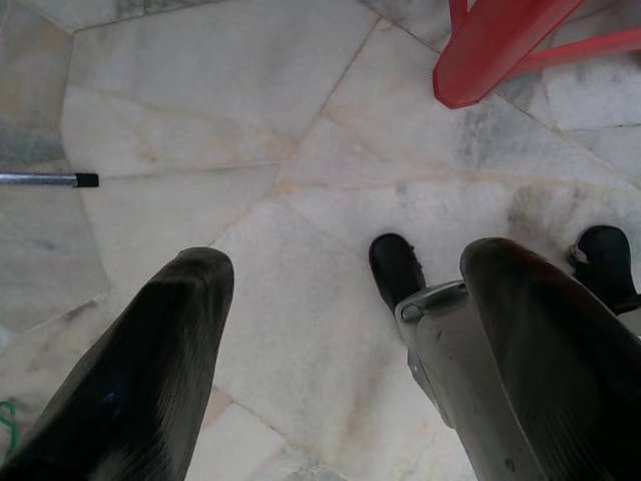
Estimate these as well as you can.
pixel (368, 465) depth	65.5 centimeters.
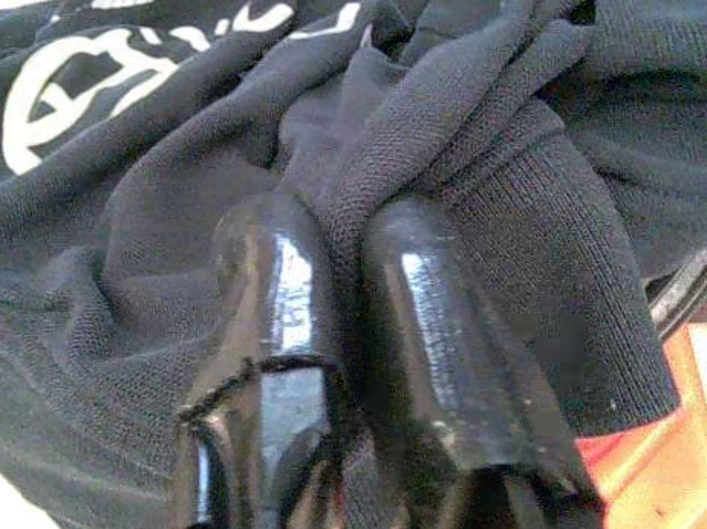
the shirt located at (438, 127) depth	9.7 centimeters.
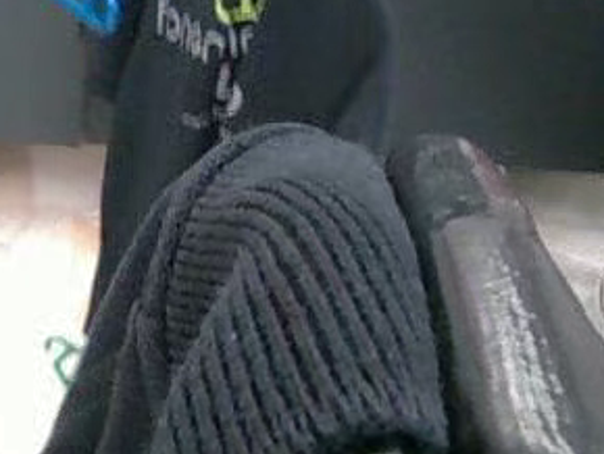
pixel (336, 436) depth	6.7 centimeters.
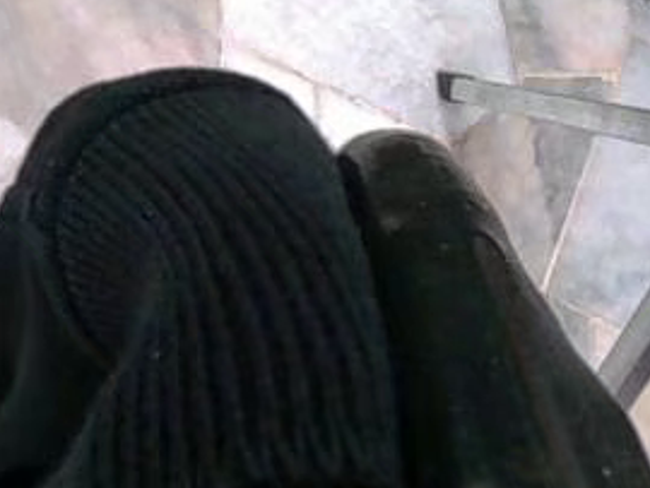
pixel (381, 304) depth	6.6 centimeters.
